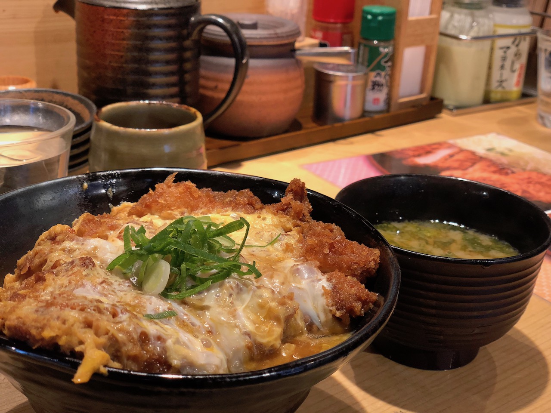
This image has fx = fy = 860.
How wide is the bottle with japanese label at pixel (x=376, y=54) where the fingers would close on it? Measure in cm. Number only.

3.8

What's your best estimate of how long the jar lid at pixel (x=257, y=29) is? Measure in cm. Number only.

9.7

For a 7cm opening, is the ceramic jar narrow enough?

No

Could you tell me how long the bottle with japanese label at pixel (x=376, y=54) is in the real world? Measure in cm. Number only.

11.8

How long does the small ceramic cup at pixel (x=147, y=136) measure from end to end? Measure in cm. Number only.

8.9

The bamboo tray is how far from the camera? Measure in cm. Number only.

91.6

